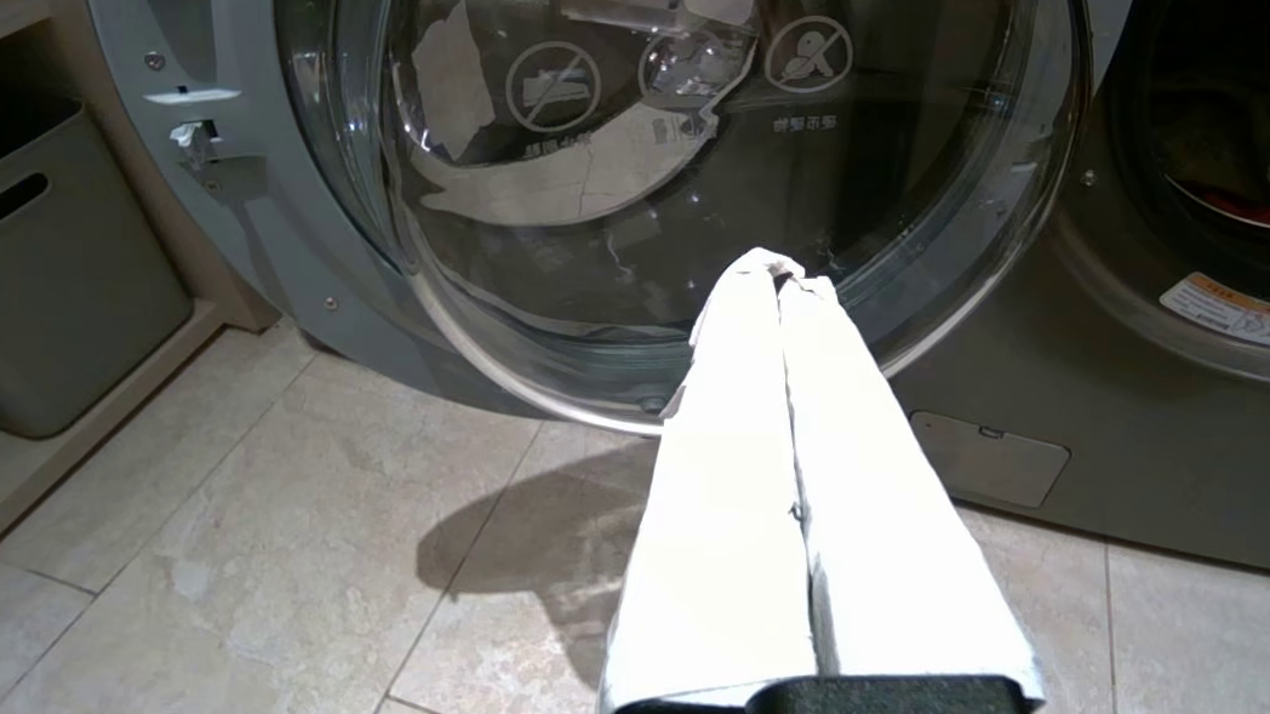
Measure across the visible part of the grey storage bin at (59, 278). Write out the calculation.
True size: about 37.0 cm
Opposite edges: (59, 98), (59, 430)
Apparent size = 430 - 98 = 332 px
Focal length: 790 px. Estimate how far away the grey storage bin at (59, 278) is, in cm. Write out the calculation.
Distance = focal length * true size / apparent size = 790 * 37.0 / 332 = 88.0 cm
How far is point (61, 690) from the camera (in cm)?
73.3
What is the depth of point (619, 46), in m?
0.407
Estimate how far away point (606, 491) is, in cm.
89.0
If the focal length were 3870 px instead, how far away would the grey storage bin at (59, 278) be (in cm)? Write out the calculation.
Distance = focal length * true size / apparent size = 3870 * 37.0 / 332 = 431.3 cm
